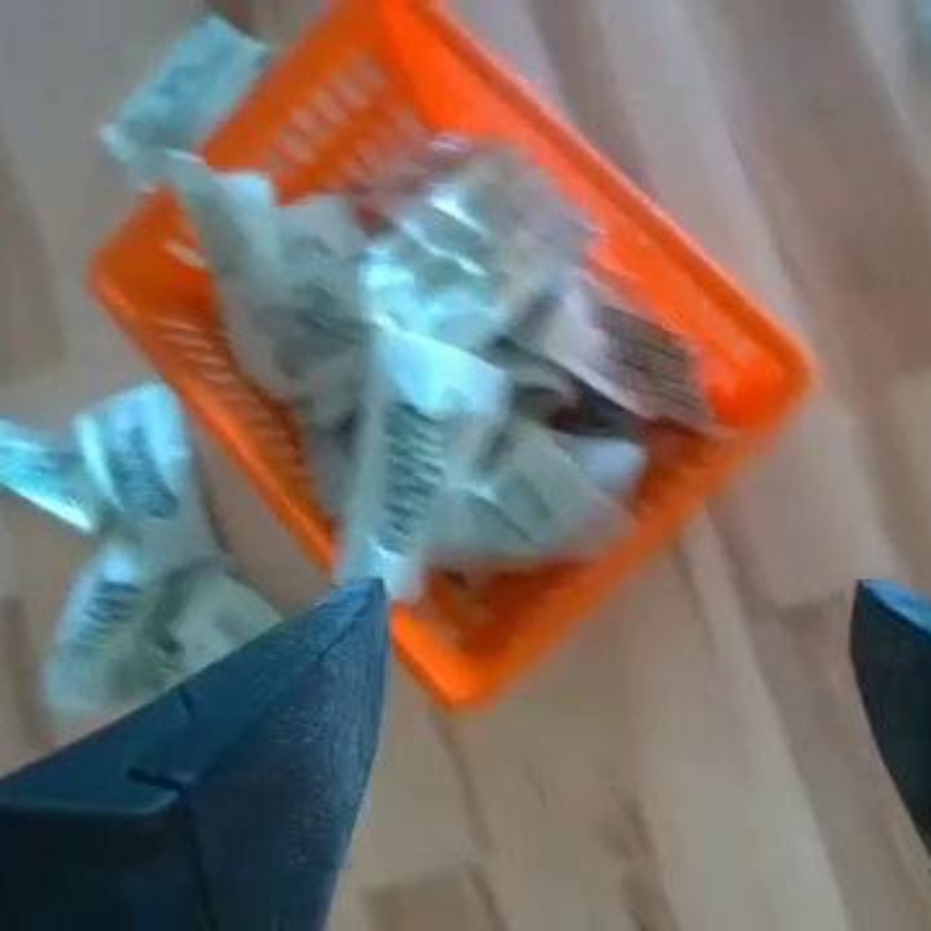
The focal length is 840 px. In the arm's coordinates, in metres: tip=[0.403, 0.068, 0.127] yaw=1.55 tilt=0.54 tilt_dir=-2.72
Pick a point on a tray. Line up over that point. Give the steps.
Tray: pixel (733, 337)
Going straight down, the gripper lands at: (705, 591)
Error right in the image ≈ 0.011 m
Error up in the image ≈ 0.060 m
Image right, in the arm's axes = (cos(yaw), sin(yaw)) = (cos(1.55), sin(1.55)) = (0.021, 1.000)
Image up, in the arm's axes = (-sin(yaw), cos(yaw)) = (-1.000, 0.021)
Move = error right × image right + error up × image up = 0.011 × (0.021, 1.000) + 0.060 × (-1.000, 0.021) = (-0.060, 0.012) m
Goal = tip + move = (0.403, 0.068) + (-0.060, 0.012) = (0.343, 0.080) m
Distance to move = √((-0.060)² + 0.012²) = 0.061 m
Lined up to begin with (within 0.02 m)? 0.061 ≥ 0.02, so no
